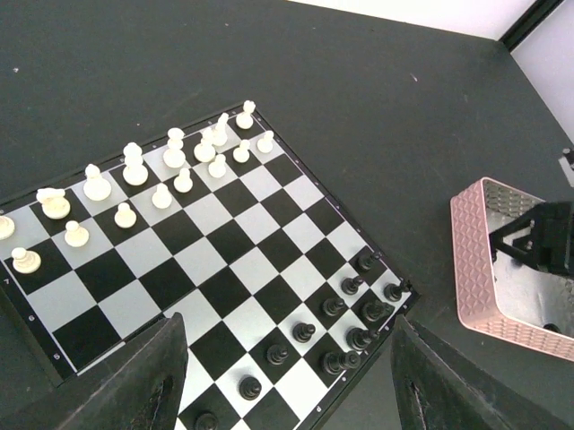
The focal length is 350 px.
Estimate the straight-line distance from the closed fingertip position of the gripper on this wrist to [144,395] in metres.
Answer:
0.039

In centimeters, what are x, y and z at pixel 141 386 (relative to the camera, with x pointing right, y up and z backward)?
(-2.9, -3.3, -6.9)

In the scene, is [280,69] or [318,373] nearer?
[318,373]

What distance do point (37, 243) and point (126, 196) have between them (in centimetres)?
7.2

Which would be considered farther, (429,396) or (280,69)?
(280,69)

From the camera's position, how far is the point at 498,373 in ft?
1.153

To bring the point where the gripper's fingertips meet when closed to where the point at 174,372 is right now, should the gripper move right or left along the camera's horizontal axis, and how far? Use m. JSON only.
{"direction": "left", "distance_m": 0.029}

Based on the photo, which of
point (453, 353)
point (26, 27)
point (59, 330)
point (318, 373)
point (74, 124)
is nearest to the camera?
point (453, 353)

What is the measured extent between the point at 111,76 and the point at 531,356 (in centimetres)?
53.7

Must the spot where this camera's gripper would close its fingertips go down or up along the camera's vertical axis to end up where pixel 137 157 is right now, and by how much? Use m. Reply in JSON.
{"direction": "up", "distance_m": 0.081}

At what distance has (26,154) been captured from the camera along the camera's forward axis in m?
0.297

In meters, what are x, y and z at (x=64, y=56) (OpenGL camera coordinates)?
(-0.230, 0.165, -0.356)

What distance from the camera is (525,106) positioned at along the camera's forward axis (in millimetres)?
630

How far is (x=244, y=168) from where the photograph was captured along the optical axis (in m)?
0.344

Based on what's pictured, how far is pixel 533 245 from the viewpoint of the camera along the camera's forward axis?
0.333 meters

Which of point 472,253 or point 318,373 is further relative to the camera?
point 472,253

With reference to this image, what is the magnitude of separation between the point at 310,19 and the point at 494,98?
0.346 meters

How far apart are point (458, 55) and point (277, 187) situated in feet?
1.678

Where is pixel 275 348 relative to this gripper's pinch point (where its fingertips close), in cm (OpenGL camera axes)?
(-1.0, -6.7, -17.4)

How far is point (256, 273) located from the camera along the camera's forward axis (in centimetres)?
29.9

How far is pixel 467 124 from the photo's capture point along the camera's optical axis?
0.542 m

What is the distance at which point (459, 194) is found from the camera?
431 mm

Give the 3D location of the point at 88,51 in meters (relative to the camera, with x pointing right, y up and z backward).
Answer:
(-0.212, 0.177, -0.369)

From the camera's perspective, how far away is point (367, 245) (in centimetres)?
35.0

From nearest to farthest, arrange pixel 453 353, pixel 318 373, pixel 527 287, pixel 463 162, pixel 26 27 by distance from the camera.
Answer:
pixel 453 353, pixel 318 373, pixel 26 27, pixel 527 287, pixel 463 162

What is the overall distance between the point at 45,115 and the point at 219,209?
184mm

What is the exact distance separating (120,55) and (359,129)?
0.290 metres
